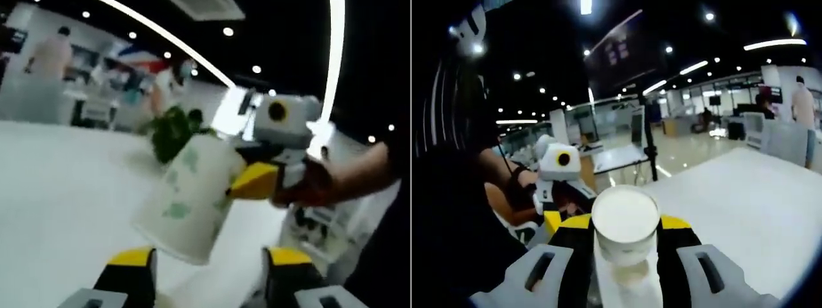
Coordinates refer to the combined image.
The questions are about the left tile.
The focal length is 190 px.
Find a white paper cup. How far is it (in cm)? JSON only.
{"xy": [186, 199], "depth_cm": 11.6}
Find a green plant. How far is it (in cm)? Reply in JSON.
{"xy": [174, 133], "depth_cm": 75.3}
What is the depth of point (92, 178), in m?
0.552
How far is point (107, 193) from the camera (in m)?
0.519
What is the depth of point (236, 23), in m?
2.876
